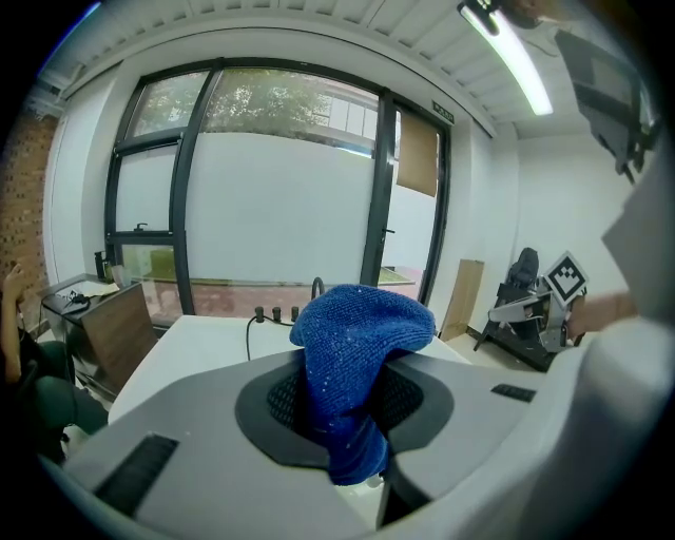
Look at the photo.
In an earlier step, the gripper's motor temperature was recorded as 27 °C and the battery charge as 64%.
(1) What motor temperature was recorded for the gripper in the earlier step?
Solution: 27 °C
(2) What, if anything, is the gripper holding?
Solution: A blue textured cloth
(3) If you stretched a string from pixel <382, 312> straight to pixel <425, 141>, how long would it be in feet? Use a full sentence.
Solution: The estimated distance from pixel <425, 141> to pixel <382, 312> is 6.9 ft.
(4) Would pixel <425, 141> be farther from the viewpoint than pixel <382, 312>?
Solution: Yes.
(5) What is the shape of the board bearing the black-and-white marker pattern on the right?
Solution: Square, tilted like a diamond
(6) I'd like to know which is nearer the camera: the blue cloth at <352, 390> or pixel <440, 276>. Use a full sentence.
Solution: Out of the blue cloth at <352, 390> and pixel <440, 276>, closest to the camera is the blue cloth at <352, 390>.
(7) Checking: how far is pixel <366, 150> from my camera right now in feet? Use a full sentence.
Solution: From the lens, pixel <366, 150> is about 4.0 ft away.
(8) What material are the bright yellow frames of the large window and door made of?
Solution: The frames are dark, not yellow
